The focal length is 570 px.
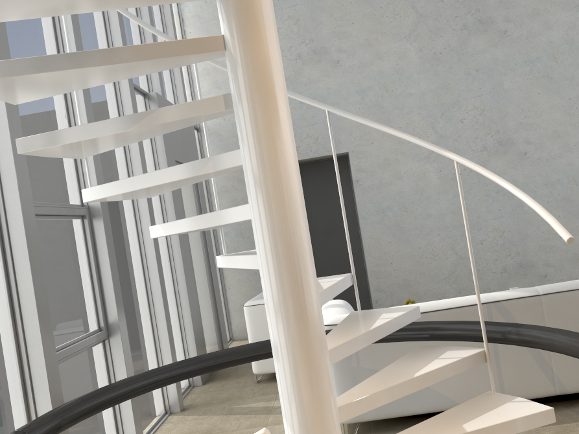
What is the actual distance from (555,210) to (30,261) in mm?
6115

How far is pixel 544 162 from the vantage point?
6914mm

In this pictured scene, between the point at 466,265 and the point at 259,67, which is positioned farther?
the point at 466,265

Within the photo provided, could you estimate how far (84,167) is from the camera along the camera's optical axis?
3594 millimetres

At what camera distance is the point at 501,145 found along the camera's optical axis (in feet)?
22.8

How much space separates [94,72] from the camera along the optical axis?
2049mm

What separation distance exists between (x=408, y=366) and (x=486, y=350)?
0.37m

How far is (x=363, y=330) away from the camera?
2.46 metres

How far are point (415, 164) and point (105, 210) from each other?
172 inches

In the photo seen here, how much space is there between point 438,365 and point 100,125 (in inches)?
66.9

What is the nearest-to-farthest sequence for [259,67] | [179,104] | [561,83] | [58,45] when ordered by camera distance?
[259,67], [179,104], [58,45], [561,83]

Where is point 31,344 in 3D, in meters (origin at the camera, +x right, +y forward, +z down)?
(-1.19, 2.67, 0.59)

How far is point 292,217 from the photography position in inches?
78.1

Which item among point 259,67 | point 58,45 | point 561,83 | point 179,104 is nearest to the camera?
point 259,67

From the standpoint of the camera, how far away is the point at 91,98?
4.01m

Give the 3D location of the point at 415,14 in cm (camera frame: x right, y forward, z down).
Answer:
(155, 705, -248)

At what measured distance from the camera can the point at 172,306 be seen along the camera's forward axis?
5.07 m

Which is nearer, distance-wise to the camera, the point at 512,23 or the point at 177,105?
the point at 177,105

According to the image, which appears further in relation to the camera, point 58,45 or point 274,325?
point 58,45

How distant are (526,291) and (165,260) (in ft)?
9.97

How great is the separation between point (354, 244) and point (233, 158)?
17.9 ft

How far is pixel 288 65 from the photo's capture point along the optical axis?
7.17 meters

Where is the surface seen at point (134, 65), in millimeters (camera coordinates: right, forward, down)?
(-547, 2039, -537)
